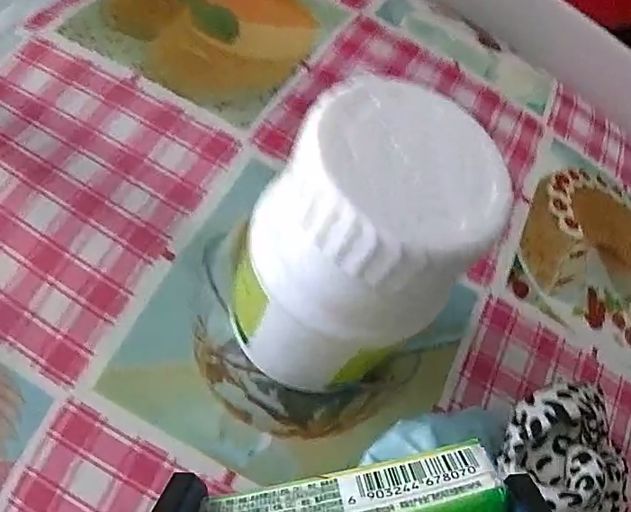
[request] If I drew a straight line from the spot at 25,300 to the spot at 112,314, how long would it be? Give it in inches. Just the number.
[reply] 1.3
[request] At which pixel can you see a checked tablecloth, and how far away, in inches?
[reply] 35,193, 7.7 inches
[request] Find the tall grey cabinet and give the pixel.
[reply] can't see any tall grey cabinet
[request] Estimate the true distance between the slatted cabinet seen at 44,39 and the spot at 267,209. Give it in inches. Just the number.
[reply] not visible
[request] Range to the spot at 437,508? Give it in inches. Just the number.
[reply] 3.7
